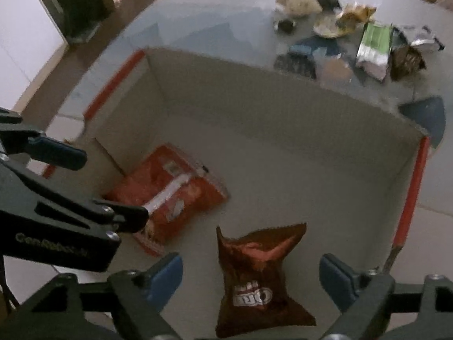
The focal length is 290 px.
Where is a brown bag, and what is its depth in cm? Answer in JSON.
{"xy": [262, 283], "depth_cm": 21.3}
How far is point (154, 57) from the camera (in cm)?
26.7
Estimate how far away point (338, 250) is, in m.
0.272
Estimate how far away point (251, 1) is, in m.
0.454
